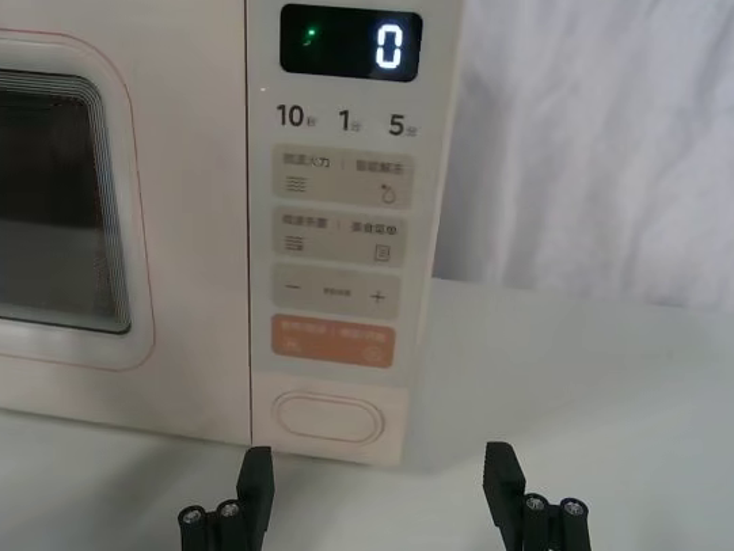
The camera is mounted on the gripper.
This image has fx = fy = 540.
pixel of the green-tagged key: No green-tagged key in view.
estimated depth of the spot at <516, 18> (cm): 50.6
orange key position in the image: <334, 341>
